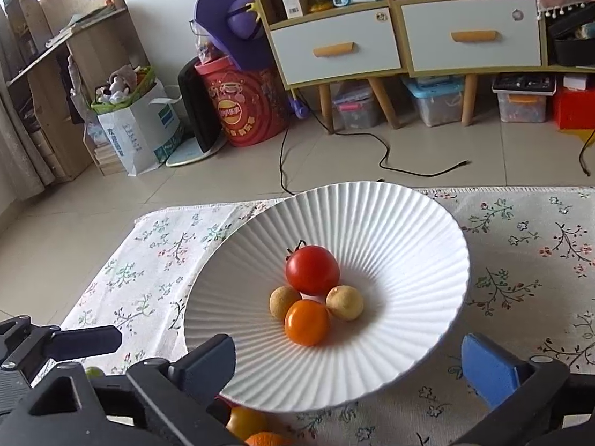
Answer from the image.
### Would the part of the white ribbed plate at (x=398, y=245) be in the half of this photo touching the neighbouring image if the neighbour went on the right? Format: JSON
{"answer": "yes"}

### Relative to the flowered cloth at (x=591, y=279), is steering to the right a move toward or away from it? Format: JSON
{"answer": "toward"}

